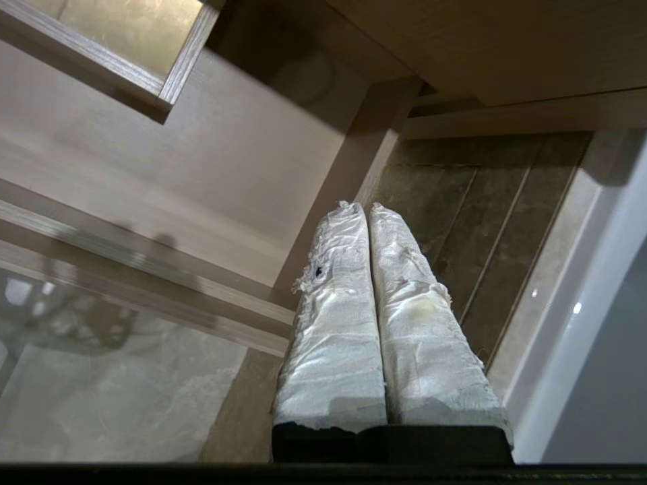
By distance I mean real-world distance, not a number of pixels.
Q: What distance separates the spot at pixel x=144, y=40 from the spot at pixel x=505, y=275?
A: About 48.6 cm, straight-line.
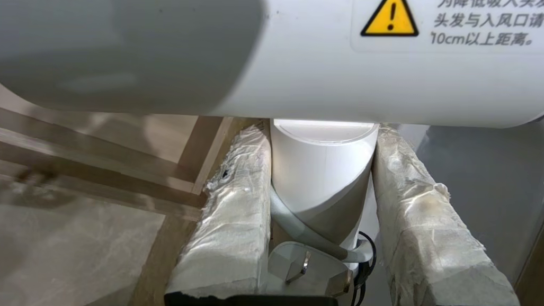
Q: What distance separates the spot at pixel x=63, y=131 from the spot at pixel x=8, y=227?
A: About 42.4 cm, straight-line.
